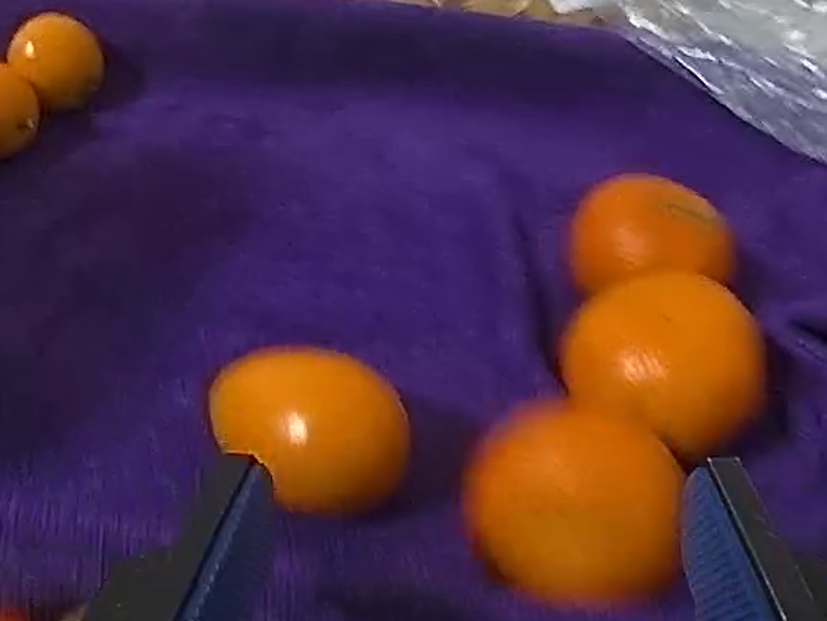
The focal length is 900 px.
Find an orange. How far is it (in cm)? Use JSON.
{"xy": [660, 349], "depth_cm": 17.9}
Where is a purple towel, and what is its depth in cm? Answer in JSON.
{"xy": [278, 170], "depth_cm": 27.0}
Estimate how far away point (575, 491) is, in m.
0.153
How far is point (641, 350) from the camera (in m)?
0.179
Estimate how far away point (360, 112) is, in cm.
29.5
